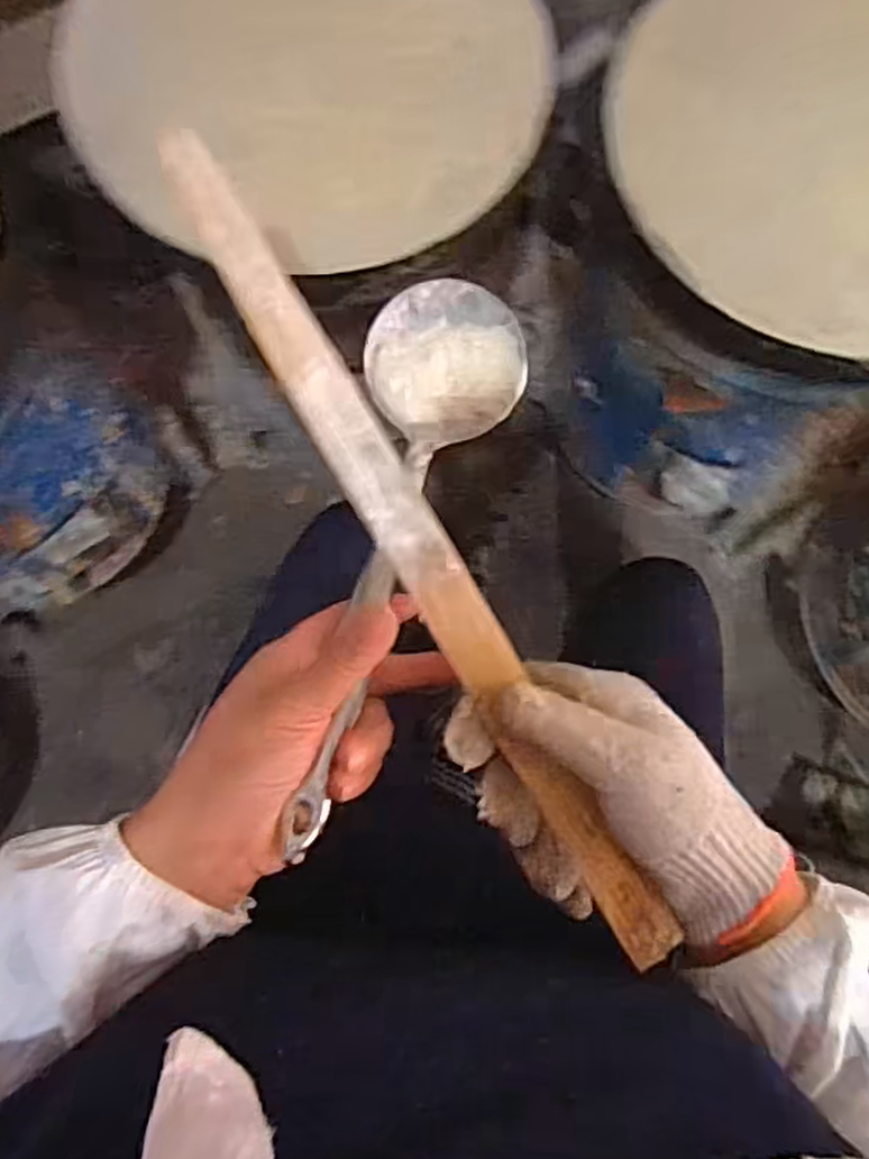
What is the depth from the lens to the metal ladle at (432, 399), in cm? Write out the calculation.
Opposite edges: (517, 321), (281, 834)
Actual size parallel to the image plane: about 29.7 cm
Size in pixels = sqrt((517 - 281)^2 + (834 - 321)^2) = 565 px
Focal length: about 810 px
Depth = focal length * actual size / size in pixels = 810 * 29.7 / 565 = 42.6 cm
